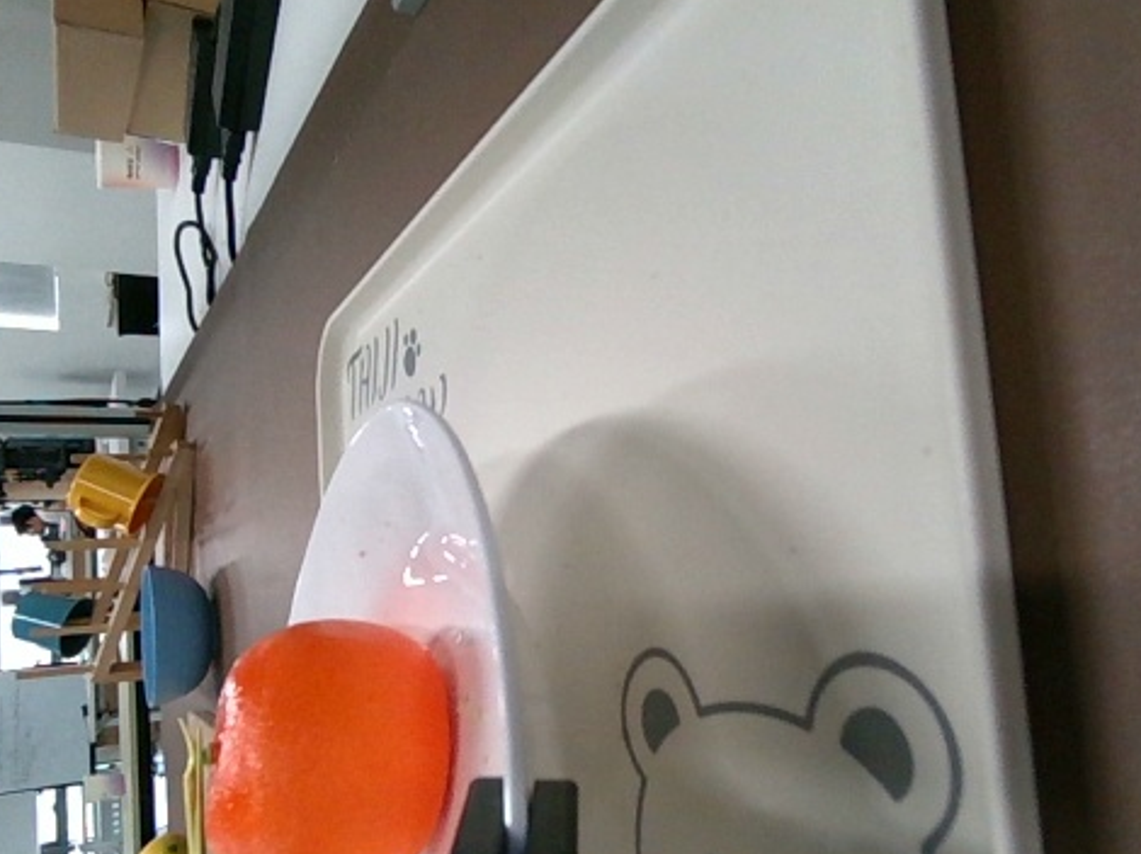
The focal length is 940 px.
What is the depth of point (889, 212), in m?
0.159
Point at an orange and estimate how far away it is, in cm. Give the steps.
Position in the image: (328, 784)
Endpoints: (211, 751), (448, 776)
Span in the image = √((448 - 211)² + (776 - 751)²) = 238 px
Actual span ≈ 5.6 cm
Depth = focal length × actual span / span in the image = 940 × 5.6 / 238 = 22.1 cm
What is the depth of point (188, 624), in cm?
84.6
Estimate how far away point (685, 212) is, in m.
0.212
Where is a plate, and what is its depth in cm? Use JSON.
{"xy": [399, 554], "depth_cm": 25.5}
